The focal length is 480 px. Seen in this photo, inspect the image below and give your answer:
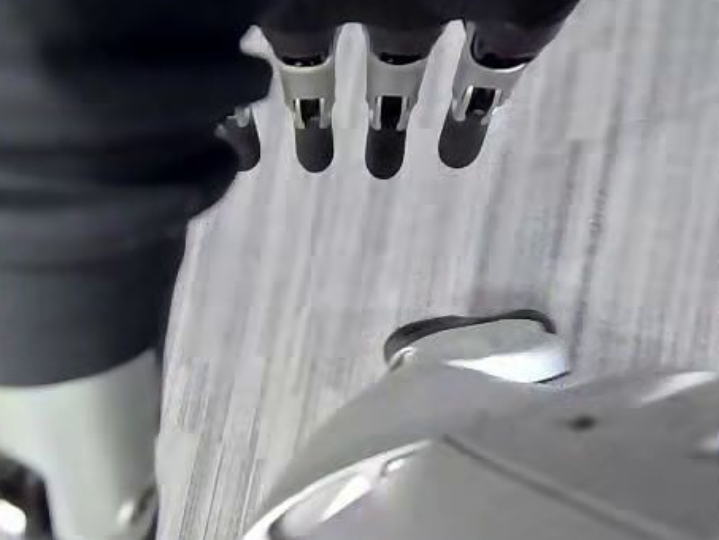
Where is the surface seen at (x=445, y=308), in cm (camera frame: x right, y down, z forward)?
(9.9, 4.5, 58.3)

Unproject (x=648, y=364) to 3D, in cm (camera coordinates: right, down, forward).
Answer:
(28.8, 9.4, 53.0)

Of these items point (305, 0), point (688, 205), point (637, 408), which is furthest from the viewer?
point (688, 205)

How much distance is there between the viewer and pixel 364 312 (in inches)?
24.00

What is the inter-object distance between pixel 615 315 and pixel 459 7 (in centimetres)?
53.1

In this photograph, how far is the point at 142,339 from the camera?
6.8 centimetres

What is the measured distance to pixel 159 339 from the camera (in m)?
0.07

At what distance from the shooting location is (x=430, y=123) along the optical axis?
605mm

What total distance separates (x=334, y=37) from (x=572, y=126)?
1.680 feet

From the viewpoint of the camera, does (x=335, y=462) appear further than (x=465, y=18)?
Yes

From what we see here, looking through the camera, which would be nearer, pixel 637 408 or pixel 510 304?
pixel 637 408

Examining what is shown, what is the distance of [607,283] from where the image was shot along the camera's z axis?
54.3 centimetres

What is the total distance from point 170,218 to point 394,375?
147 millimetres

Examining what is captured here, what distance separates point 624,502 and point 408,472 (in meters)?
0.05

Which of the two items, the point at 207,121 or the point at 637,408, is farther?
the point at 637,408

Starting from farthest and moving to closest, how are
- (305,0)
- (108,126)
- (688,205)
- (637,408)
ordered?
(688,205), (637,408), (305,0), (108,126)

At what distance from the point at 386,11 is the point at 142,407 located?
75 mm

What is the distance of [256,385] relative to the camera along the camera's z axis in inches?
25.39

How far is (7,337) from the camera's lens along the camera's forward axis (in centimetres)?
5.7

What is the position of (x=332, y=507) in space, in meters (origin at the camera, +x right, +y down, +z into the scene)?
(-0.008, 0.066, 0.137)

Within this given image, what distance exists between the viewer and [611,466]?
12.1 centimetres

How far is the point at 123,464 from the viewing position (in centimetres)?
7.4

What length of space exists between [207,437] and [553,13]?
68.8 cm
